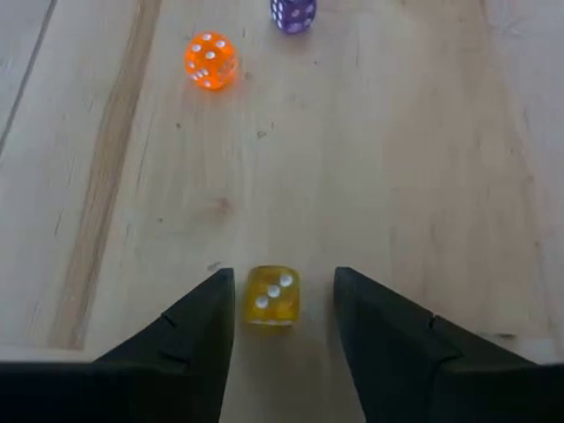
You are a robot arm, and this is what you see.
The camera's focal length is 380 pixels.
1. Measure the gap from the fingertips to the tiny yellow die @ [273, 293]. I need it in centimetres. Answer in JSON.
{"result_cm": 0.7}
